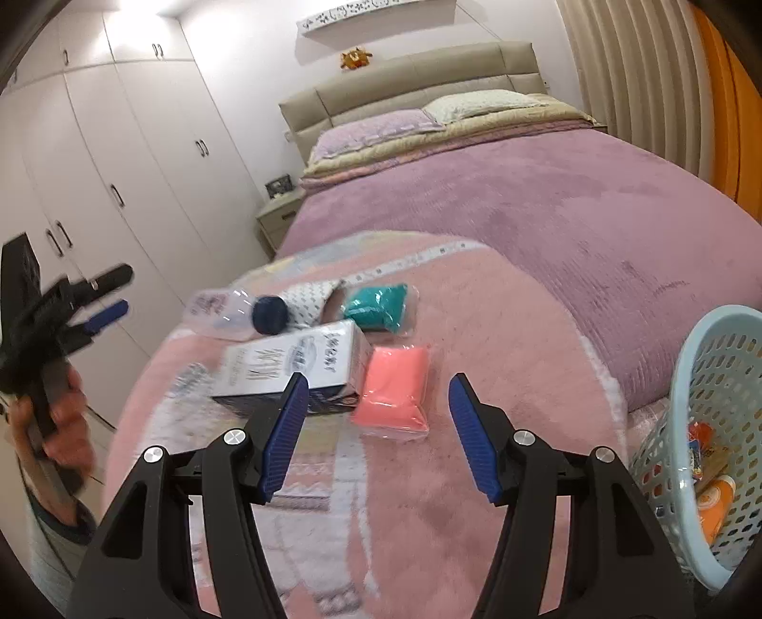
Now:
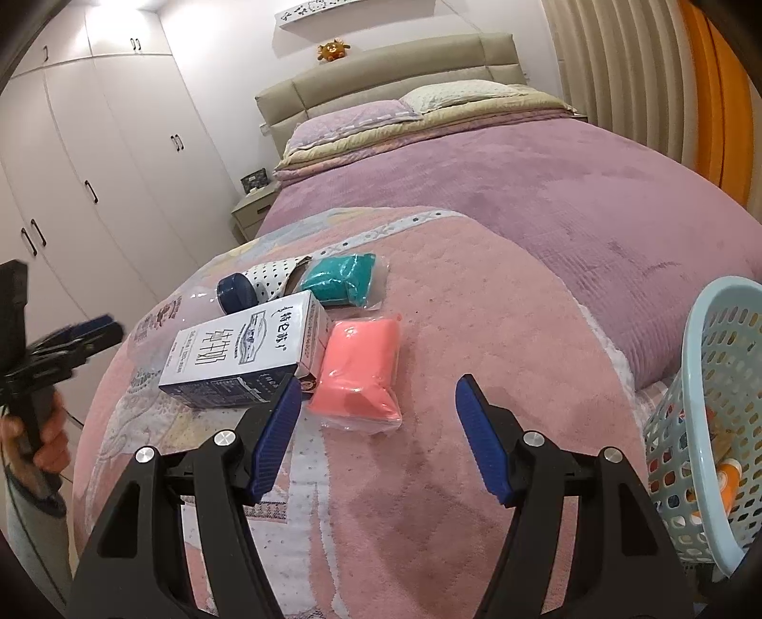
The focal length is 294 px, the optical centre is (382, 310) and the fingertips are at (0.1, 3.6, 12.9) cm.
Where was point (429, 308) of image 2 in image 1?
[453, 336]
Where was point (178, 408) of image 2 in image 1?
[224, 415]
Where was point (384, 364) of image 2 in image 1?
[416, 385]
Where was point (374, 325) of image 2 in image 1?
[408, 352]
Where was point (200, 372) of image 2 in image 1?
[254, 387]
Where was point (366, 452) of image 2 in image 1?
[398, 456]
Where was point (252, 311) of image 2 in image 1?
[299, 334]
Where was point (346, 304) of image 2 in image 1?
[382, 329]
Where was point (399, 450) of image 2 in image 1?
[425, 455]
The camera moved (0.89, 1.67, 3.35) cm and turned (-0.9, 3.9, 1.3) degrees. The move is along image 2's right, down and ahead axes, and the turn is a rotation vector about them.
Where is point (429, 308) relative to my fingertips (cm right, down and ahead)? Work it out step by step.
Same point in image 1: (453, 336)
Lens distortion: small
Corrected for the turn = (453, 336) rotated by (0.9, -3.9, -1.3) degrees = (433, 330)
Parallax in y = 330 - 308 = 22 px
Pixels from centre = 330 - 310 = 20 px
Depth = (focal length * move down - pixels from centre * move ahead) / parallax = (294 * 1.67 - 20 * 3.35) / 22 = (490.98 - 67) / 22 = 423.98 / 22 = 19.3 cm
Right of the camera = (x - centre x) * depth / focal length = (429 - 382) * 19.3 / 294 = 3.1 cm
Down from the camera = (y - centre y) * depth / focal length = (308 - 310) * 19.3 / 294 = -0.1 cm
From the fingertips = (right, down, depth) - fingertips = (3.1, -0.1, 19.3) - (0.1, 3.6, 12.9) = (3.0, -3.7, 6.4) cm
Between the fingers? no
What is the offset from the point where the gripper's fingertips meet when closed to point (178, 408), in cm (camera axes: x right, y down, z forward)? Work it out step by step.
Same point in image 1: (224, 415)
Lens distortion: too large to triangulate
Depth by eye ≈ 19.7 cm
Right of the camera ≈ -17.5 cm
Down from the camera ≈ 8.4 cm
From the fingertips = (right, down, depth) - fingertips = (-17.5, 8.4, 19.7) - (0.1, 3.6, 12.9) = (-17.6, 4.8, 6.8) cm
Between the fingers? no
